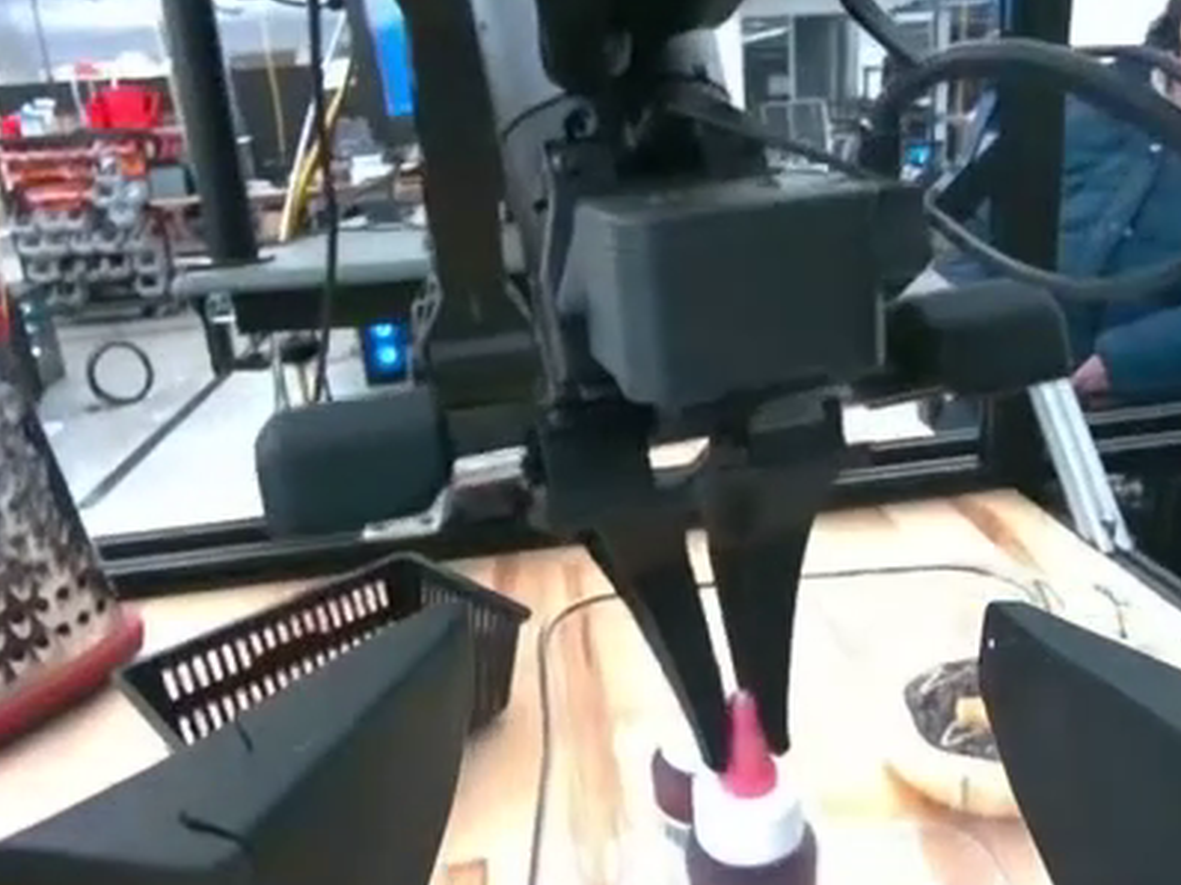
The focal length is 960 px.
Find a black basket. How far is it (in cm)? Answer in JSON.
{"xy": [212, 678], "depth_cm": 45.0}
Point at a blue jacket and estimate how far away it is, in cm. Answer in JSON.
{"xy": [1176, 340], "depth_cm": 117.3}
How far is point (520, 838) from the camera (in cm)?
38.2
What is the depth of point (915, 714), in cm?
39.3
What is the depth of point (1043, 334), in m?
0.226
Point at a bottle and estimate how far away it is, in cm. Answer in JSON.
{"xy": [752, 841], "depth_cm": 22.8}
